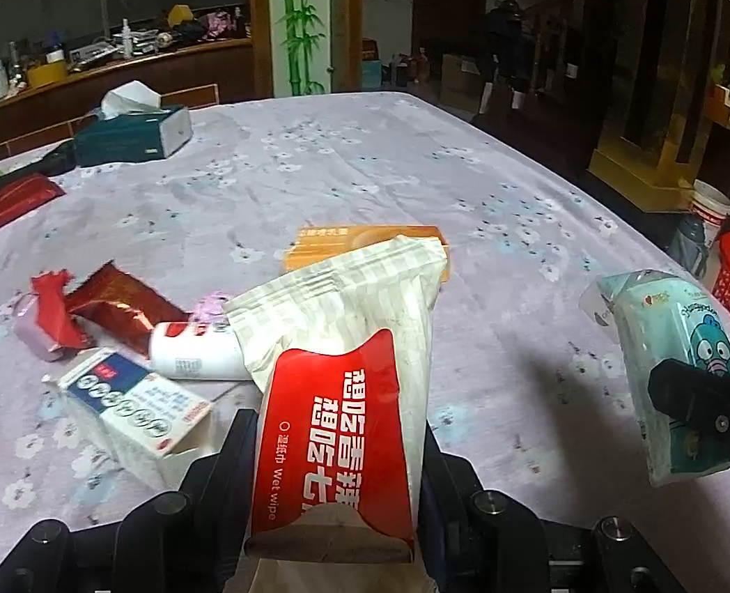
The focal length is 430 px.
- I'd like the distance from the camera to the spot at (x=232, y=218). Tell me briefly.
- I'd say 35.8 cm.
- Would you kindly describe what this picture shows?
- The picture shows a black gripper holding a red and white packet over a table with a floral cloth, on which various packages, boxes and a white bottle are placed.
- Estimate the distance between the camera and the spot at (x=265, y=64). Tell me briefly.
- 101.4 cm from the camera.
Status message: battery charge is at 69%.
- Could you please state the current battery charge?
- The battery charge is 69%.
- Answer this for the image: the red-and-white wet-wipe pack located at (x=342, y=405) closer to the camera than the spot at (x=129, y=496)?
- yes
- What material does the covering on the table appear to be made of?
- It appears to be made of fabric.
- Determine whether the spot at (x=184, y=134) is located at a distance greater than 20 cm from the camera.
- yes
